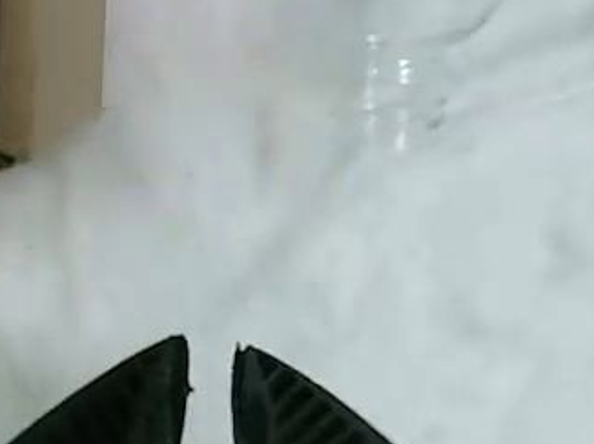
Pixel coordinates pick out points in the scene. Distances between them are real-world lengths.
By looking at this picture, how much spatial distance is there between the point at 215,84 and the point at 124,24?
2.0 centimetres

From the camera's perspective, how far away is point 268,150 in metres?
0.160

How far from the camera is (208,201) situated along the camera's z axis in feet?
0.533

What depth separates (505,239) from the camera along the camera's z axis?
165 mm

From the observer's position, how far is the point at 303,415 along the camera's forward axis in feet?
0.393

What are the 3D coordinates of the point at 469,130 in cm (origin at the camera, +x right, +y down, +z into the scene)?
(3.2, -1.7, 16.0)

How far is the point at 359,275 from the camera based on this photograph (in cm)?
16.7

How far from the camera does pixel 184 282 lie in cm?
16.7

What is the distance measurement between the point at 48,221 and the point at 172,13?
4.8cm

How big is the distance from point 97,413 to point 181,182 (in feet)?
0.191

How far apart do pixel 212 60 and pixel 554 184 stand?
0.070 m

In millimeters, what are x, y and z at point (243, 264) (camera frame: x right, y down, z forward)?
(-11, 9, 166)

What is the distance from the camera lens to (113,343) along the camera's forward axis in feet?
0.558

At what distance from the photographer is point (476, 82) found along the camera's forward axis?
15.8 centimetres

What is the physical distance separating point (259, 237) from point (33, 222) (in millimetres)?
46

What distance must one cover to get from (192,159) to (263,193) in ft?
0.051

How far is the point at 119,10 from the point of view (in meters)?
0.154

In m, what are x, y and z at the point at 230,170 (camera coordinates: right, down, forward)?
(-0.013, -0.010, 0.161)
